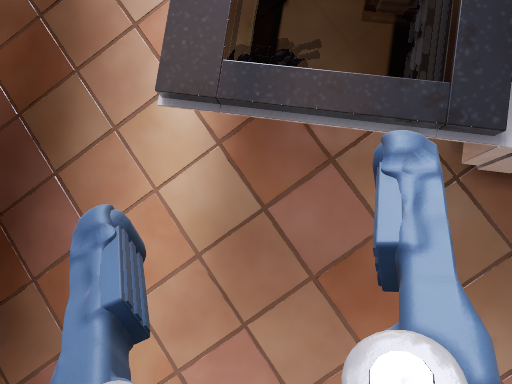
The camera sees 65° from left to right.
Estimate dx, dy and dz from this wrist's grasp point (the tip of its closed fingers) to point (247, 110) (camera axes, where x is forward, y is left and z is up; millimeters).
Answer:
(487, 11, 125)

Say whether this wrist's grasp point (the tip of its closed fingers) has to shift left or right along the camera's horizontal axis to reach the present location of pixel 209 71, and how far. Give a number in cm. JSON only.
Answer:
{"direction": "left", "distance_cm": 6.6}

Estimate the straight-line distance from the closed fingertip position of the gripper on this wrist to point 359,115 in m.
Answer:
0.476

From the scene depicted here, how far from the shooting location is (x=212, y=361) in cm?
80.1

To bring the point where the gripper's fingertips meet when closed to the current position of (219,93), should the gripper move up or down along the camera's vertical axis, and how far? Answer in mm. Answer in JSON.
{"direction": "up", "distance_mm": 143}

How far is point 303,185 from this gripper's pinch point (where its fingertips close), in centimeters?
69.1

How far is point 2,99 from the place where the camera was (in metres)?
0.925

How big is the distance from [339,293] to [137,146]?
0.515m

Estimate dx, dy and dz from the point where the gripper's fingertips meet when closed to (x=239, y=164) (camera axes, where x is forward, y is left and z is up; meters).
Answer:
(0.707, 0.032, 0.058)

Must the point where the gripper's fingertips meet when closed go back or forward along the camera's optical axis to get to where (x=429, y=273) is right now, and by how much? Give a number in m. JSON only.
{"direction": "back", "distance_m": 0.047}

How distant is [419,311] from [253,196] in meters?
0.750

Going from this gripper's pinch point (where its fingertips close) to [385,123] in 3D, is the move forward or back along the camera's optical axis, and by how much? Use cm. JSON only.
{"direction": "forward", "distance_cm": 46.0}

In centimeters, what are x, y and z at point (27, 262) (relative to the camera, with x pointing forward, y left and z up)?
(87.9, 49.7, -15.3)

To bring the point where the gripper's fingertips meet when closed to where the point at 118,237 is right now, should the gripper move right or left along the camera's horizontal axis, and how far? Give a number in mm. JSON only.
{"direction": "left", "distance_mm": 36}

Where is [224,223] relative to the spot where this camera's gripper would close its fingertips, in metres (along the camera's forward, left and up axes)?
(0.700, 0.062, -0.063)

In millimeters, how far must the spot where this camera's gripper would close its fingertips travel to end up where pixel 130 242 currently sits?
38

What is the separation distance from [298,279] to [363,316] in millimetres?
139

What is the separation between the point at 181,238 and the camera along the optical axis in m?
0.833

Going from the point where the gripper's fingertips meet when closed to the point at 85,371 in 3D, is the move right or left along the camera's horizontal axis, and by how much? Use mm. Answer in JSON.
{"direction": "left", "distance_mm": 32}

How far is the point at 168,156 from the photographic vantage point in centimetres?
85.4
